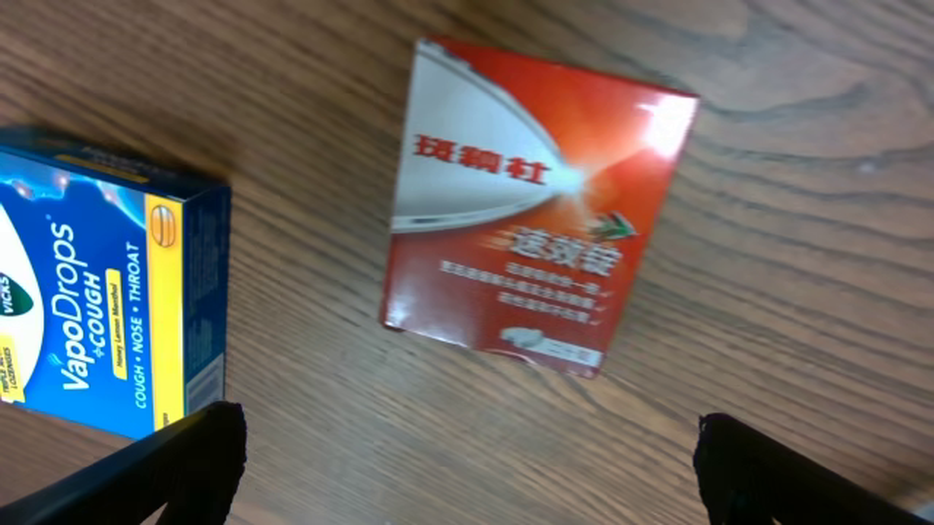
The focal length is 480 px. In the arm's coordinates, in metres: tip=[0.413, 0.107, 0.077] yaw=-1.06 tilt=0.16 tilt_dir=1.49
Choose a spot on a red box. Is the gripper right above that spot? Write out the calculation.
Red box: pixel (543, 143)
Where the gripper would land: (489, 311)
Error right in the image: about 0.013 m
Error up in the image: about 0.050 m
Image right, in the arm's axes = (cos(yaw), sin(yaw)) = (cos(-1.06), sin(-1.06)) = (0.489, -0.872)
Image up, in the arm's axes = (-sin(yaw), cos(yaw)) = (0.872, 0.489)
Move = error right * image right + error up * image up = 0.013 * (0.489, -0.872) + 0.050 * (0.872, 0.489) = (0.050, 0.013) m
Target = tip + move = (0.413, 0.107) + (0.050, 0.013) = (0.463, 0.120) m
Distance to move = sqrt(0.050^2 + 0.013^2) = 0.052 m
Lined up (within 0.02 m)? 0.052 >= 0.02, so no
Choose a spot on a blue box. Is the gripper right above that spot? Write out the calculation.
Blue box: pixel (114, 223)
Where the gripper would land: (489, 311)
Error right in the image: about -0.125 m
Error up in the image: about 0.021 m
Image right, in the arm's axes = (cos(yaw), sin(yaw)) = (cos(-1.06), sin(-1.06)) = (0.489, -0.872)
Image up, in the arm's axes = (-sin(yaw), cos(yaw)) = (0.872, 0.489)
Move = error right * image right + error up * image up = -0.125 * (0.489, -0.872) + 0.021 * (0.872, 0.489) = (-0.043, 0.119) m
Target = tip + move = (0.413, 0.107) + (-0.043, 0.119) = (0.370, 0.226) m
Distance to move = sqrt((-0.043)^2 + 0.119^2) = 0.127 m
Lined up (within 0.02 m)? 0.127 >= 0.02, so no
